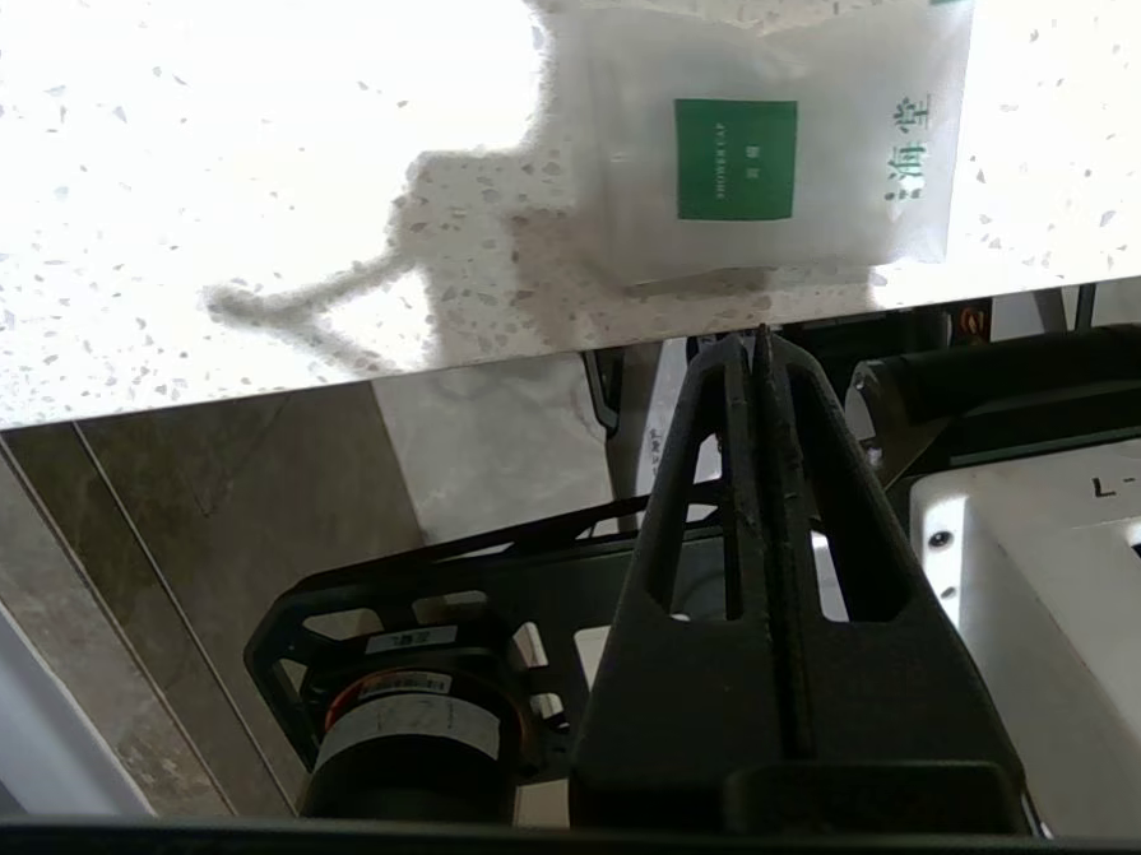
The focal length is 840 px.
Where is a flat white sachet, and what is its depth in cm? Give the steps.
Position in the image: (766, 147)
Opposite edges: (587, 148), (958, 129)
Span in the image = sqrt((958 - 587)^2 + (148 - 129)^2) = 371 px
True span: about 9.0 cm
Distance from the camera = focal length * true span / span in the image = 840 * 9.0 / 371 = 20.4 cm
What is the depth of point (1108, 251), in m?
0.235
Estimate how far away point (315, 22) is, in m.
0.190
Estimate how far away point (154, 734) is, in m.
0.680
